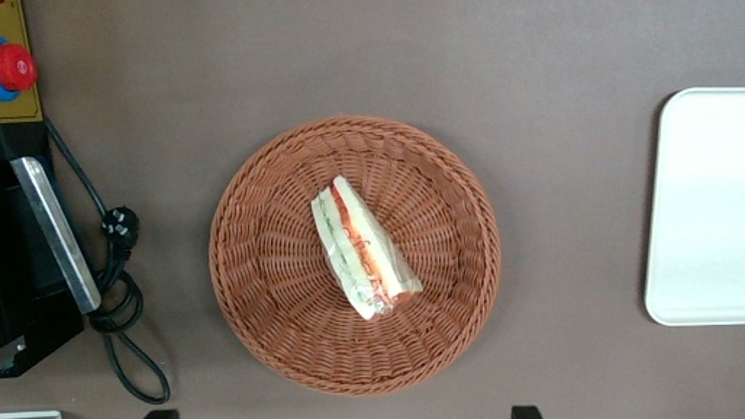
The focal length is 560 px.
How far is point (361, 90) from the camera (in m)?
0.583
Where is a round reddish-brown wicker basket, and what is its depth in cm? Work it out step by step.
Location: (284, 305)
Opposite edges: (210, 255), (499, 255)
Size in pixels = 499 - 210 = 289 px
Actual size: about 28.9 cm
Distance from the camera = focal length * actual size / size in pixels = 560 * 28.9 / 289 = 56.0 cm
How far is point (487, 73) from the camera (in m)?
0.583
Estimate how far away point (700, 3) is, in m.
0.574
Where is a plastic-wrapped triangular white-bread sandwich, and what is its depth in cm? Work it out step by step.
Location: (377, 280)
Opposite edges: (332, 266), (383, 231)
Size in pixels = sqrt((383 - 332)^2 + (266 - 231)^2) = 62 px
Actual size: about 5.8 cm
Distance from the camera = focal length * actual size / size in pixels = 560 * 5.8 / 62 = 52.4 cm
